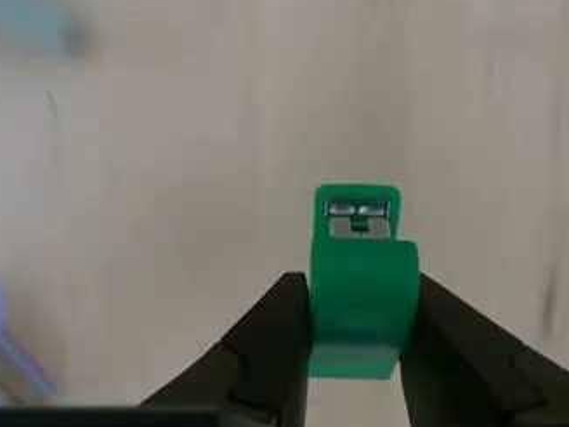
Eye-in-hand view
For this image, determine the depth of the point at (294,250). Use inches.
7.3 inches
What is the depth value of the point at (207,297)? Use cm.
18.9 centimetres
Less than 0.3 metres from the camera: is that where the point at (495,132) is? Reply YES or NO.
YES
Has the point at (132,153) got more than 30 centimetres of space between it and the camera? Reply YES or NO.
NO
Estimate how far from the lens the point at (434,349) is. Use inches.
3.2 inches
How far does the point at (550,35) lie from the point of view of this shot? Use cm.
17.6 centimetres
